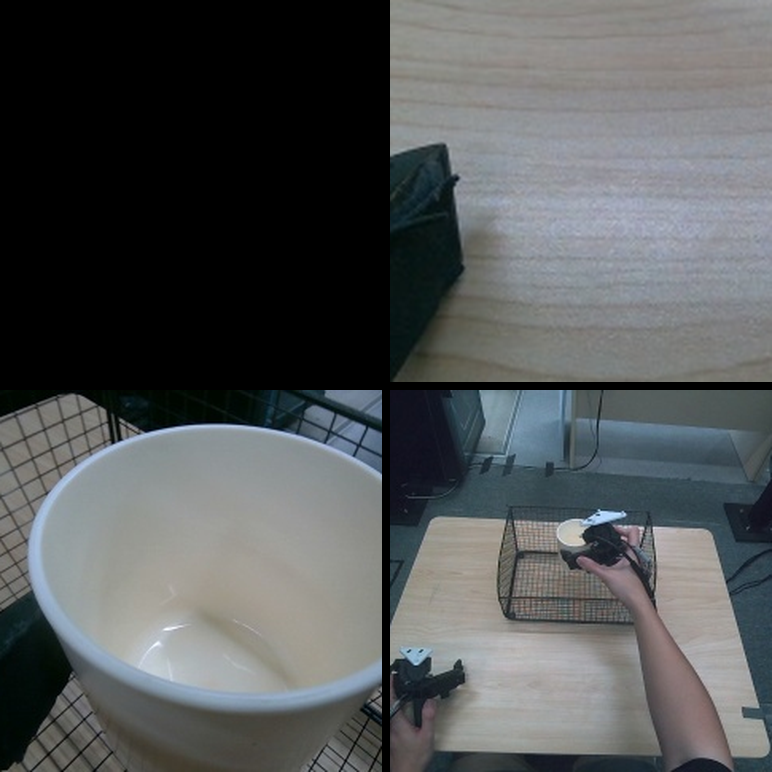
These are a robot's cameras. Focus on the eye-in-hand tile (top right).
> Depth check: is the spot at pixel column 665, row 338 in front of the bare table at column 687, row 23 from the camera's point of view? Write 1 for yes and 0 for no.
1
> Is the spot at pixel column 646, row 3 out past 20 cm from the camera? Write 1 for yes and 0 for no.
0
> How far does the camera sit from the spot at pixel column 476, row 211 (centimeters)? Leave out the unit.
10.8
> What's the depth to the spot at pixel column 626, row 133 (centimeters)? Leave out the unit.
11.0
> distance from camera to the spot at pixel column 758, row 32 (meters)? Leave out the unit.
0.114
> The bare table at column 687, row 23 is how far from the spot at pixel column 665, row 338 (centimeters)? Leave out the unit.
6.9
